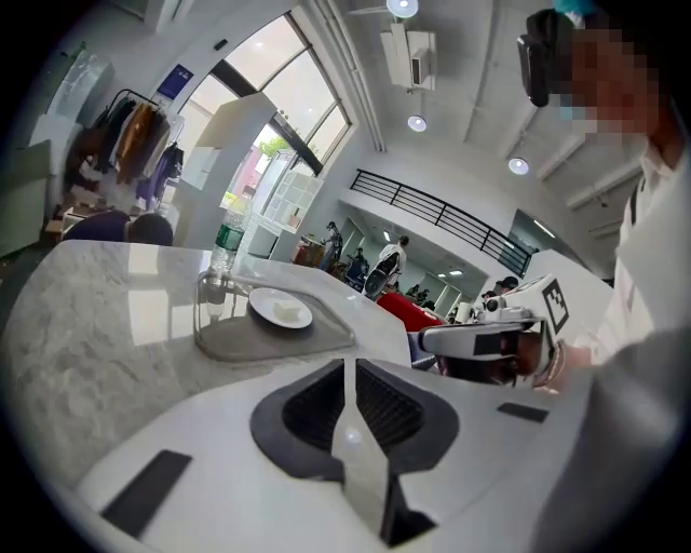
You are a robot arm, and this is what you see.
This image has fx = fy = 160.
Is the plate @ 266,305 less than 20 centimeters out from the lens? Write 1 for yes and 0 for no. 0
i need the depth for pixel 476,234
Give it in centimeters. 392.4
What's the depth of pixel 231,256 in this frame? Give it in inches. 14.2
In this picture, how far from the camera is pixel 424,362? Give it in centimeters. 46.5
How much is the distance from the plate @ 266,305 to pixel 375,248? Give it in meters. 6.572
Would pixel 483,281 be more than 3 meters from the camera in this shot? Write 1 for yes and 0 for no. 1
